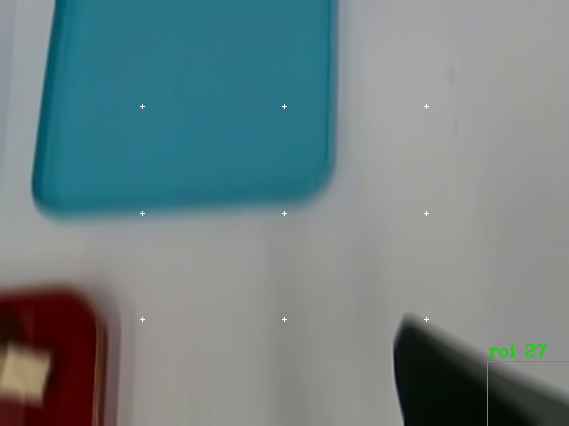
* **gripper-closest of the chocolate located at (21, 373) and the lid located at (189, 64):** chocolate
